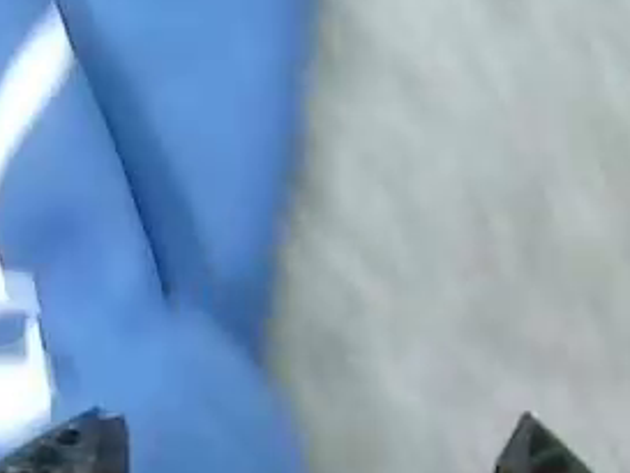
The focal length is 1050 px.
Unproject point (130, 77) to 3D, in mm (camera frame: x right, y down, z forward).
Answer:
(-31, -27, 177)

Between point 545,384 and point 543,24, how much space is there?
0.067 m

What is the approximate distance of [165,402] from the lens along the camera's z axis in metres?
0.184

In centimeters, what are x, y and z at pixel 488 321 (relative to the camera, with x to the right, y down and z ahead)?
(3.2, 1.6, 19.8)

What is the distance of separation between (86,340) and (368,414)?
2.20 inches

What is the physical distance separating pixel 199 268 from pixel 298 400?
0.109 feet

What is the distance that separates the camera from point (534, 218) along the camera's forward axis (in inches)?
7.55

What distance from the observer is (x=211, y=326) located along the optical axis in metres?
0.190

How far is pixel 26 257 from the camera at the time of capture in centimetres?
18.5

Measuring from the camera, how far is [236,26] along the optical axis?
0.176 m

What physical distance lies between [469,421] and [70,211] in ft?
0.282

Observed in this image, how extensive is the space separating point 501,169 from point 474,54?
0.068 ft

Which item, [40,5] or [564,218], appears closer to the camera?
[40,5]

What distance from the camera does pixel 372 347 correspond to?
198mm

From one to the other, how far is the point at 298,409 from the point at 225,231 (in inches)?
1.54

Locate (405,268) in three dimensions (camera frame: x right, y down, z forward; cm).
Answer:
(1.6, 0.6, 19.3)

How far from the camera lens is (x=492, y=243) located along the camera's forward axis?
193 mm

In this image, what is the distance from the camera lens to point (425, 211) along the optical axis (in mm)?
190

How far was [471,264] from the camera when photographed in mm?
194
